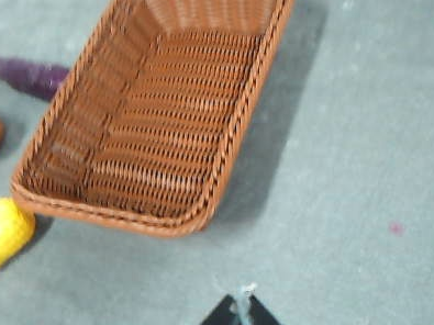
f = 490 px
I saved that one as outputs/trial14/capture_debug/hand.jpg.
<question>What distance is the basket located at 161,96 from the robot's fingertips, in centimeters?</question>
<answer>41.5 cm.</answer>
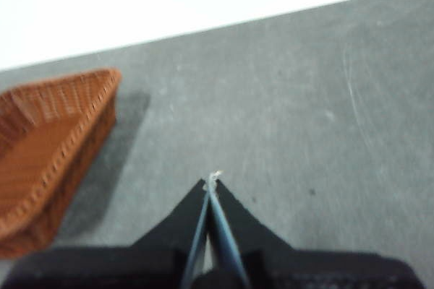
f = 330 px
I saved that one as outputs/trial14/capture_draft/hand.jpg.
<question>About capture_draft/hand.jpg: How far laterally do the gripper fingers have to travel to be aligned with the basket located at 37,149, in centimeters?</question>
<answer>Left: 23.7 cm.</answer>
